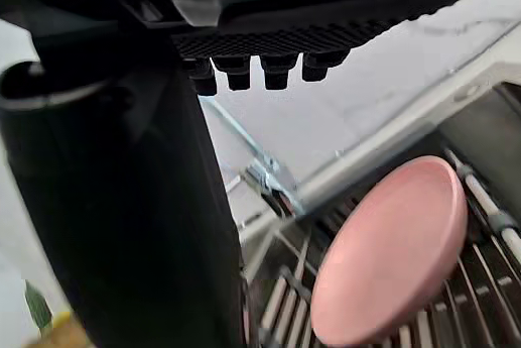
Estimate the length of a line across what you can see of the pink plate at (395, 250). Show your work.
Actual size ~ 16.4 cm
Opposite edges: (325, 344), (454, 174)
Size in the image = sqrt((454 - 325)**2 + (344 - 174)**2) = 213 px
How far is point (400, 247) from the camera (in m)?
0.259
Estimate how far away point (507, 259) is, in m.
0.180
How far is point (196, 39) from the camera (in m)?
0.062
